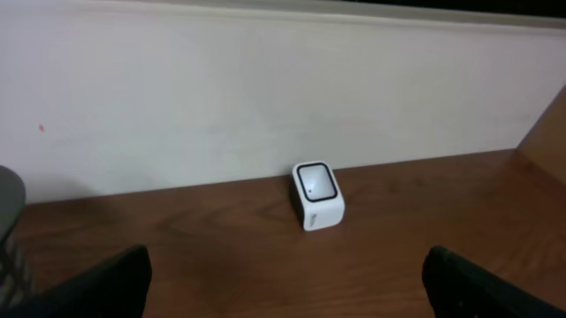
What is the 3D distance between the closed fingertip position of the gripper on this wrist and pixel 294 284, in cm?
44.0

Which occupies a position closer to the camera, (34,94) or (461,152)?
(34,94)

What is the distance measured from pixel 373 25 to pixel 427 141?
1.298 ft

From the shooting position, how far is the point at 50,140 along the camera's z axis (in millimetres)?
458

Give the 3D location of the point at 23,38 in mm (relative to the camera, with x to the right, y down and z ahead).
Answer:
(-337, -157, 367)

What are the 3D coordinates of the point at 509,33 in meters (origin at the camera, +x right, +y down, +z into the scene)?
(0.484, -0.273, 0.611)

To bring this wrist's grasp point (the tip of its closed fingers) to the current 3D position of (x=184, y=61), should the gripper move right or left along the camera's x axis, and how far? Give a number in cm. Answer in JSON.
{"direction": "left", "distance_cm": 15.6}

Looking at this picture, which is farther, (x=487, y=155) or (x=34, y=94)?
(x=487, y=155)

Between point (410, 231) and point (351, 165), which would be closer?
point (410, 231)

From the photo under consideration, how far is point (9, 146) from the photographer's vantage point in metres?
0.444

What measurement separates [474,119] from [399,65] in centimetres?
34.9

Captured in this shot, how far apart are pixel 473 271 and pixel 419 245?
584 millimetres

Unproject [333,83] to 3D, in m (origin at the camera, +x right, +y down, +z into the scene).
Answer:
(0.095, -0.148, 0.557)

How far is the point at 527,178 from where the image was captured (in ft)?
2.672

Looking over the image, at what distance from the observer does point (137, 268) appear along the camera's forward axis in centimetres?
9.3

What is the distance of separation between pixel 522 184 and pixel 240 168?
77.3cm

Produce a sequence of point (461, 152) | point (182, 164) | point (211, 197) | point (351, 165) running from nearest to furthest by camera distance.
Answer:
point (182, 164)
point (211, 197)
point (351, 165)
point (461, 152)

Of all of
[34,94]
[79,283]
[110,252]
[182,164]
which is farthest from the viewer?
[182,164]

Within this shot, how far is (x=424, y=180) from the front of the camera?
2.459 feet

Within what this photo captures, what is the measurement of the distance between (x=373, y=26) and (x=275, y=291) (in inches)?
19.39

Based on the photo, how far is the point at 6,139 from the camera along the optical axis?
43.6 centimetres

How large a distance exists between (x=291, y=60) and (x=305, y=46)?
1.32 inches

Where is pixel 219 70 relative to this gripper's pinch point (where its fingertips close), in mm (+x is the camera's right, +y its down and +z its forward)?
(-106, -181, 377)

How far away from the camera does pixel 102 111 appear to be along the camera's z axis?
454 mm

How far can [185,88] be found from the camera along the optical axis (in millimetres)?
473

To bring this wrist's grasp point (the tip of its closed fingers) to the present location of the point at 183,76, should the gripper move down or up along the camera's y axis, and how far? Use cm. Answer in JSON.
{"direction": "up", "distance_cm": 16.8}

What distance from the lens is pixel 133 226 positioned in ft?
1.785
